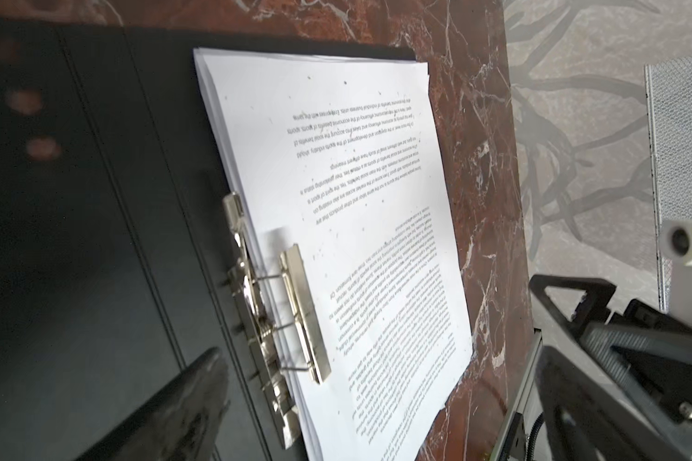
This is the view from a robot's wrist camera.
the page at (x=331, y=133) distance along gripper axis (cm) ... 14.0
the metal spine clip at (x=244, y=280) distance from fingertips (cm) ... 9.0
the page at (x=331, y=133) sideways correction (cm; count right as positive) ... -3.1
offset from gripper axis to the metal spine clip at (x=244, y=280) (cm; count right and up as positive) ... -6.6, -2.1
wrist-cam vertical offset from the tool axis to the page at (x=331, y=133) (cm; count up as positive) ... +2.3
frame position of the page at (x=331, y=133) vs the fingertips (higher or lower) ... higher
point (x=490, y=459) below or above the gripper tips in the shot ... below
